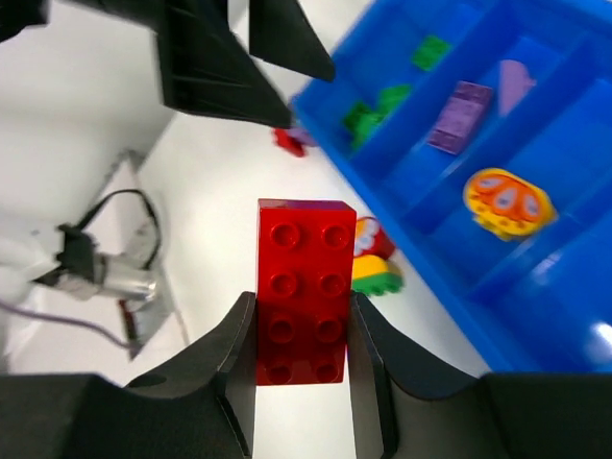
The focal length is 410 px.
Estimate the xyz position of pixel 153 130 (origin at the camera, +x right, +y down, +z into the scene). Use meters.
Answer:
(-0.324, -0.209, 0.882)

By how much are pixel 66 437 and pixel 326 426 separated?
0.398m

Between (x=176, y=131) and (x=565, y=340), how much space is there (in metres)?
0.675

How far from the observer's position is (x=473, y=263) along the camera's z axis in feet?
1.107

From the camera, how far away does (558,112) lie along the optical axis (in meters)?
0.316

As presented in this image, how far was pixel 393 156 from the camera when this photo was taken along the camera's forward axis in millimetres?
402

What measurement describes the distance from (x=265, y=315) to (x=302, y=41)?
0.244 m

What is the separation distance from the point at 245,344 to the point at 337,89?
1.198 feet

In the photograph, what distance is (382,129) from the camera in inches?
14.65

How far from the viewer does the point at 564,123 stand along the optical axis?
0.319 metres

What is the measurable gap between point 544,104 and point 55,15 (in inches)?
28.94

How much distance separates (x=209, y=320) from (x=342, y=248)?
17.93 inches

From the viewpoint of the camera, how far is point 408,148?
40.1 cm

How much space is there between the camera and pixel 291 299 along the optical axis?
13.5cm

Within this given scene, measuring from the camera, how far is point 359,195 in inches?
13.13

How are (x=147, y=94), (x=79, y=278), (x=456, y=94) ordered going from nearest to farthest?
(x=456, y=94), (x=79, y=278), (x=147, y=94)

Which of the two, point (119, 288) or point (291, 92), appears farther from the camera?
point (119, 288)

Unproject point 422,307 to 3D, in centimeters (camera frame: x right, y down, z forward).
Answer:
(10.4, 6.9, 36.0)

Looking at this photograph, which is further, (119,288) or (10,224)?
(119,288)

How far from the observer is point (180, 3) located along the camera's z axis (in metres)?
0.231

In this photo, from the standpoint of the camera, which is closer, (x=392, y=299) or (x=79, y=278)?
(x=392, y=299)

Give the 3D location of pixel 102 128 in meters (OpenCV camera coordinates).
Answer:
(-0.410, -0.203, 0.834)

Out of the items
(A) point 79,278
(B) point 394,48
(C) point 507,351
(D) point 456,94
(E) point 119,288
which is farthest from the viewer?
(E) point 119,288
